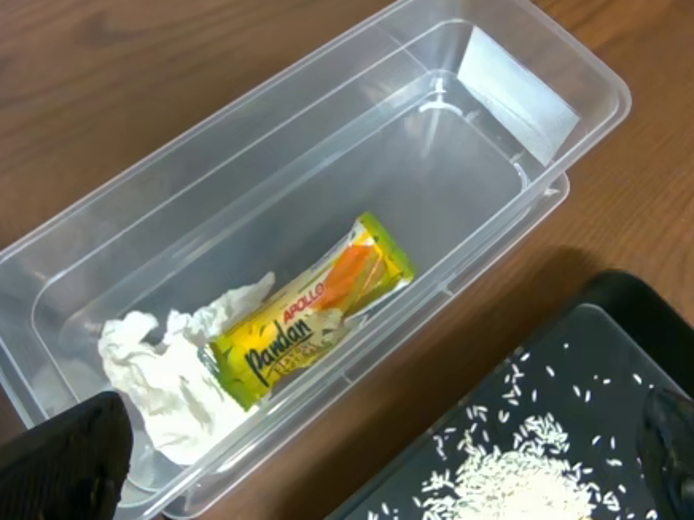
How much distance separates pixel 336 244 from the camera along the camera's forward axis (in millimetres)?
326

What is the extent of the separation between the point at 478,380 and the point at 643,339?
0.350ft

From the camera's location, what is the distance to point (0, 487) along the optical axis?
0.068 m

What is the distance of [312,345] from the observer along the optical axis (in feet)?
0.991

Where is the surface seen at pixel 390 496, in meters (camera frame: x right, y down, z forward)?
(0.025, 0.131, 0.287)

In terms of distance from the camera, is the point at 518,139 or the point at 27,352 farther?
the point at 518,139

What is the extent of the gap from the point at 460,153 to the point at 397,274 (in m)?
0.112

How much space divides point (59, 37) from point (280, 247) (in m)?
0.255

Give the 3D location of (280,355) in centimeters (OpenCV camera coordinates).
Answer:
(-3.7, 5.4, 29.6)

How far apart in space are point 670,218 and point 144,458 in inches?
14.73

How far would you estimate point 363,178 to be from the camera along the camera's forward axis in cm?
36.3

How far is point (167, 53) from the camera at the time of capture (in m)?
0.405

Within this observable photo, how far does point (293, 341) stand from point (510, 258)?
6.06 inches

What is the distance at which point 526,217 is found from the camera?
13.89 inches

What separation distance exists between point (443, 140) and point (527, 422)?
200 mm

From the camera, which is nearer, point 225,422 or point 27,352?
point 27,352

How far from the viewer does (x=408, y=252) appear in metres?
0.344

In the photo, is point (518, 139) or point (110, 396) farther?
point (518, 139)

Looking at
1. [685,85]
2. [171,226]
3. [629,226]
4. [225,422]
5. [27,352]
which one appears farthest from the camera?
[685,85]

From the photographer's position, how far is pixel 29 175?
0.366m

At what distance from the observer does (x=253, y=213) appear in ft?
1.150

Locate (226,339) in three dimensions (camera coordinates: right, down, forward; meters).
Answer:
(-0.065, 0.043, 0.287)

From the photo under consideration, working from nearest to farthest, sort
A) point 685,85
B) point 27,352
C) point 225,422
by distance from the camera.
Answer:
point 27,352
point 225,422
point 685,85
